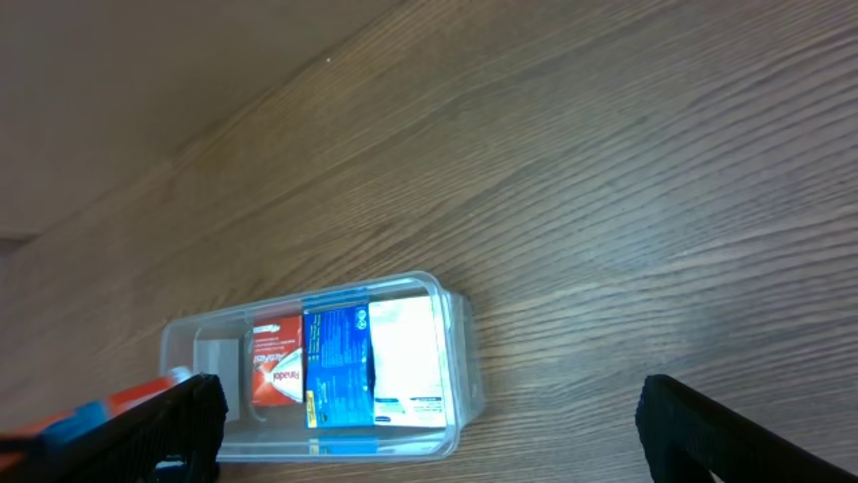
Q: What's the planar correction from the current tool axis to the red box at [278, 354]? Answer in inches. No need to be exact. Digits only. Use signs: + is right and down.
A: [-6, 9]
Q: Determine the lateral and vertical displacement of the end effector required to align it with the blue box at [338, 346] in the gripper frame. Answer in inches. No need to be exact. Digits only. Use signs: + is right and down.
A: [-3, 8]
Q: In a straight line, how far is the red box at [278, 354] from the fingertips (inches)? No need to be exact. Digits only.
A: 16
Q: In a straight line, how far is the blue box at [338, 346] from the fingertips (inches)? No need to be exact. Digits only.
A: 14
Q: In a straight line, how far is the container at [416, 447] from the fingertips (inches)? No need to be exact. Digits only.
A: 11
